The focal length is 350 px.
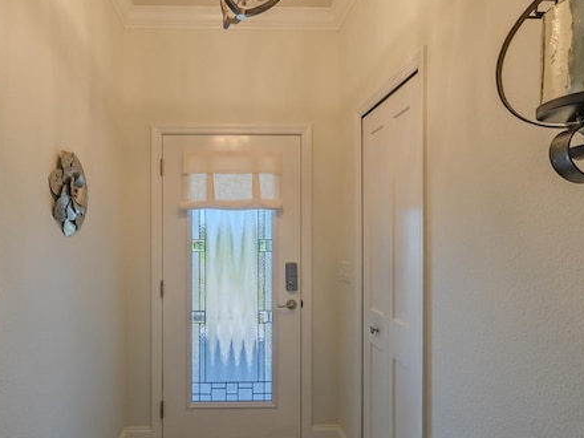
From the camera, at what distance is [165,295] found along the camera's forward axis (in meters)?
2.16

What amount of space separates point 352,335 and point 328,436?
79 centimetres

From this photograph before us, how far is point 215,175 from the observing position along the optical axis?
7.33 ft

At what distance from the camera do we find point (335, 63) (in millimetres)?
2478

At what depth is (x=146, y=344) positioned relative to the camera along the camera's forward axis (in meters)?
2.11

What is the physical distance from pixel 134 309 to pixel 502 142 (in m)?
2.08

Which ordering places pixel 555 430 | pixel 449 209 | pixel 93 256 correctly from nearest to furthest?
pixel 555 430
pixel 449 209
pixel 93 256

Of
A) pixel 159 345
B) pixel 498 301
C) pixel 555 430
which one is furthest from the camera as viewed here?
pixel 159 345

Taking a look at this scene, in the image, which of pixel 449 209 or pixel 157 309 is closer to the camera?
pixel 449 209

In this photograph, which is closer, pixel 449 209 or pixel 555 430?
pixel 555 430

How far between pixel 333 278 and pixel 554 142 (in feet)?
5.46

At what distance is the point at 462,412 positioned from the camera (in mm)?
1160

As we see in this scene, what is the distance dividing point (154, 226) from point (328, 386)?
1582 mm

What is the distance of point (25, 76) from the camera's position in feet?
3.51

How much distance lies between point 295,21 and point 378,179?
1.29 meters

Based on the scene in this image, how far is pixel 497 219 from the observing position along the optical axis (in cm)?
107

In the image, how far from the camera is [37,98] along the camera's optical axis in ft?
3.75

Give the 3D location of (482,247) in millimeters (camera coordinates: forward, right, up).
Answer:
(1117, 547, -90)

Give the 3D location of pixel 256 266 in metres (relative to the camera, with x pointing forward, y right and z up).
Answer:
(2.30, -0.25, -0.32)

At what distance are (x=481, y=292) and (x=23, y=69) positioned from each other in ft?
5.25

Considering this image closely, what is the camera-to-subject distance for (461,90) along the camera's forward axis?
1.25m

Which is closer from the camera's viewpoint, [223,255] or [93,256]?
[93,256]

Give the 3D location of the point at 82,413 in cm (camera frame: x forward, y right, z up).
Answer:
(144, -98, -91)
